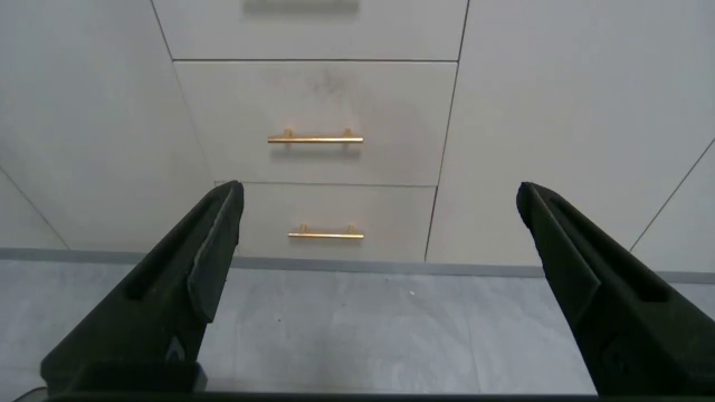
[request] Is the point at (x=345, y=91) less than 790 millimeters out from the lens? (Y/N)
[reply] Y
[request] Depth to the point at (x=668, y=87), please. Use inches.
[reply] 20.7 inches
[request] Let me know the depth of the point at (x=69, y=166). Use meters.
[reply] 0.685 meters
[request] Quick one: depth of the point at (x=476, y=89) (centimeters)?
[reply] 53.8 centimeters
